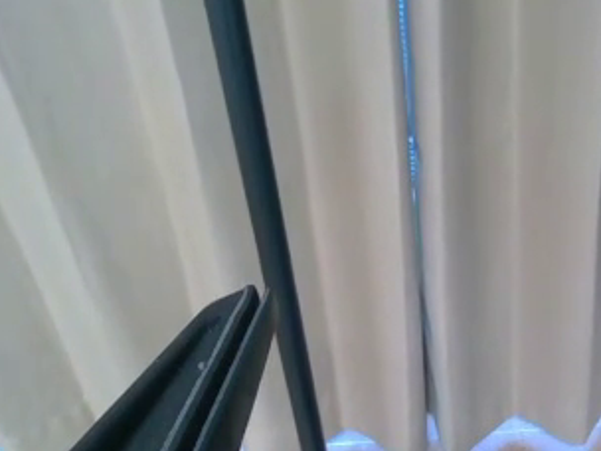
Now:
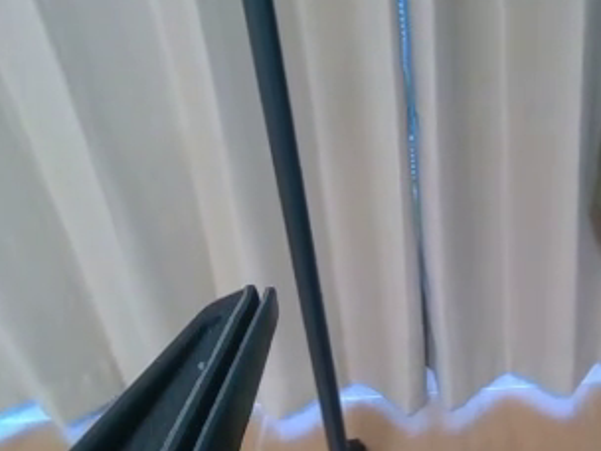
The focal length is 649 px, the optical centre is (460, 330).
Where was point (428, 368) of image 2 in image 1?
[428, 414]
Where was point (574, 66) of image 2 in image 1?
[600, 92]
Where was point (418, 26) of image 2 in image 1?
[422, 47]
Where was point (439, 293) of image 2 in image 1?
[443, 339]
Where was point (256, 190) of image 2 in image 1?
[237, 227]
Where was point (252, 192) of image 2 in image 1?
[232, 230]
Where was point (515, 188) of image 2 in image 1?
[529, 225]
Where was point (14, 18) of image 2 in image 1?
out of view
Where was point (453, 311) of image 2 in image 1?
[458, 358]
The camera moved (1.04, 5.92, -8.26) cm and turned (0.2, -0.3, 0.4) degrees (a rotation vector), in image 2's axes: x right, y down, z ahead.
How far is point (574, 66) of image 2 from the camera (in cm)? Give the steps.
Same point in image 1: (600, 92)
Lens distortion: small
Without the rotation = (600, 92) rotated by (-0.2, 0.3, -0.4) degrees = (602, 93)
Shift in x = 602 - 574 = 28 px
Pixels from centre = 602 - 460 = 142 px
Depth = (focal length * move right - pixels from centre * move ahead) / shift = (649 * 1.04 - 142 * (-8.26)) / 28 = (674.96 - (-1172.92)) / 28 = 1847.88 / 28 = 66.0 cm
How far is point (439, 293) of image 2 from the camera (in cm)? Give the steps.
Same point in image 1: (443, 339)
Lens distortion: small
Without the rotation = (443, 339) rotated by (-0.2, 0.3, -0.4) degrees = (446, 341)
Shift in y = 341 - 293 = 48 px
Pixels from centre = 341 - 330 = 11 px
Depth = (focal length * move down - pixels from centre * move ahead) / shift = (649 * 5.92 - 11 * (-8.26)) / 48 = (3842.08 - (-90.86)) / 48 = 3932.94 / 48 = 81.9 cm
